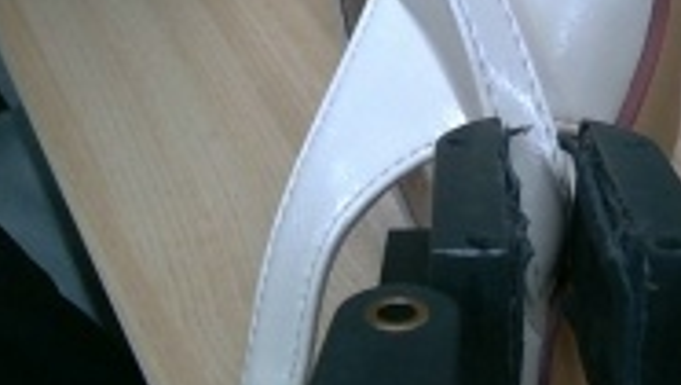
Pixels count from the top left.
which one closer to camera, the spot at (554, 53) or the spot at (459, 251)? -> spot at (459, 251)
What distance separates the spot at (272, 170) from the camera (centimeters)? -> 18.9
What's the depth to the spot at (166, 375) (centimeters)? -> 17.0
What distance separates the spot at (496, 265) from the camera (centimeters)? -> 7.2
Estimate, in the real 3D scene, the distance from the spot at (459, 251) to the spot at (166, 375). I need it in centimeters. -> 11.2
